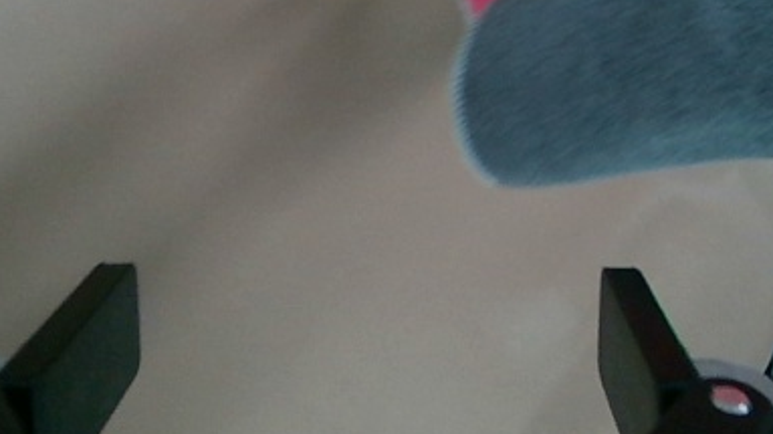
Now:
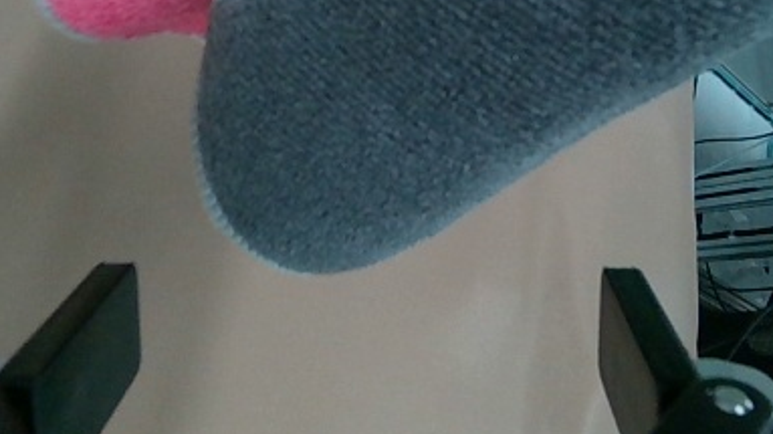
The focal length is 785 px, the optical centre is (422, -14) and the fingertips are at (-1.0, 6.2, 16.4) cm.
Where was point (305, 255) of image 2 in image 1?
[489, 137]
